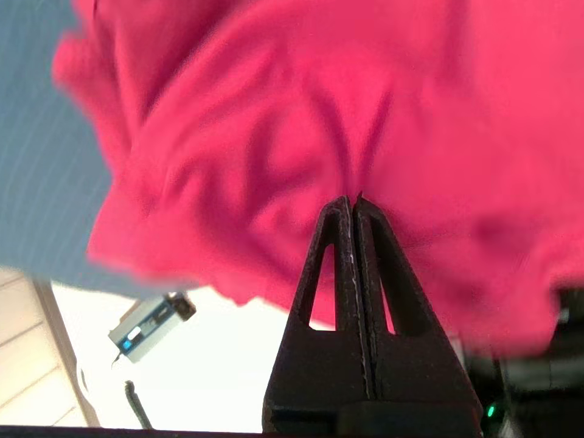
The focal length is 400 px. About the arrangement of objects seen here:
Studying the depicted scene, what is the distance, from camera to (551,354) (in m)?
0.50

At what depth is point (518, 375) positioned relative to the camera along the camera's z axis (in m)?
0.51

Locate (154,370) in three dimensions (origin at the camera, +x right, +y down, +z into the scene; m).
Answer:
(-0.347, 0.380, 0.999)

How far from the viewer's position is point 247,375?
947mm

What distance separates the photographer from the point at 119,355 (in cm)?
101.7

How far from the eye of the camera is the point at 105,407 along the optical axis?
1099 mm

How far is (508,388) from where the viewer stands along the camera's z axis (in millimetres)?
509

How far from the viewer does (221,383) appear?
3.176 ft

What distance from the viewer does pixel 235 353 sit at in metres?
0.92

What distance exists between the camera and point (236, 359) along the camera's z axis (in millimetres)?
931

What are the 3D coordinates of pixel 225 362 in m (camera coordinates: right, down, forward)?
(-0.159, 0.341, 0.939)
